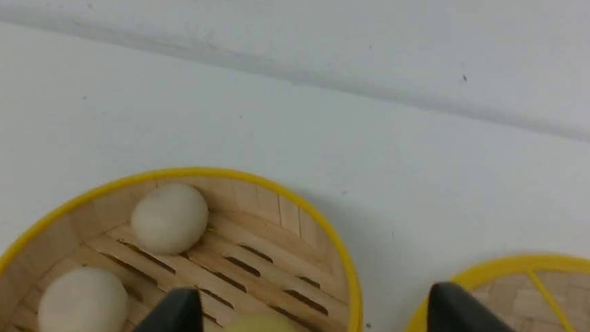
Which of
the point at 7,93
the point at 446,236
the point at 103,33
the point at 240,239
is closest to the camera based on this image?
the point at 240,239

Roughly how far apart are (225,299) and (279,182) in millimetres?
142

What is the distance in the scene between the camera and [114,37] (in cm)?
71.9

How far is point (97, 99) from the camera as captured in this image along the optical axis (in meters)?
0.623

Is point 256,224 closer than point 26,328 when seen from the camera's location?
No

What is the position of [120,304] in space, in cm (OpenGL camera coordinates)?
(-10.4, -8.2, -36.7)

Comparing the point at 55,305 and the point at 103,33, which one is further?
the point at 103,33

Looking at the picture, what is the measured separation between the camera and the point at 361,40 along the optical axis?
0.583m

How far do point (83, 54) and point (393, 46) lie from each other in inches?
13.70

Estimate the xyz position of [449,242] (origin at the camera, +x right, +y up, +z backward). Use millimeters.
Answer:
(117, -58, -469)

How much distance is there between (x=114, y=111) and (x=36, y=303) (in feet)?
0.829

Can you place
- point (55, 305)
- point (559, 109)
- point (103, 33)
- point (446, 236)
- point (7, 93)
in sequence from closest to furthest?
point (55, 305) < point (446, 236) < point (559, 109) < point (7, 93) < point (103, 33)

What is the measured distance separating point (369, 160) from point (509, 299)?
0.184 metres

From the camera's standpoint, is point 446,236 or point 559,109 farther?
point 559,109

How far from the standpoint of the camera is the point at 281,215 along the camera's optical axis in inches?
16.99

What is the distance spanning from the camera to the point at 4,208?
50.5 cm

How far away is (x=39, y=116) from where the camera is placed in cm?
60.3

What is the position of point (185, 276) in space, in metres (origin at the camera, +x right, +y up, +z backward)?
(-0.074, -0.075, -0.416)

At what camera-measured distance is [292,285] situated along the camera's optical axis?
40.6 cm

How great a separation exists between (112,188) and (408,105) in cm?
30.4

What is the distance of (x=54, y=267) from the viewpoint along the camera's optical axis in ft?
1.372

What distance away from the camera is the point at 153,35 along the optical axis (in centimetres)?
69.0

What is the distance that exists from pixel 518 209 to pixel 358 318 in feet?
0.708
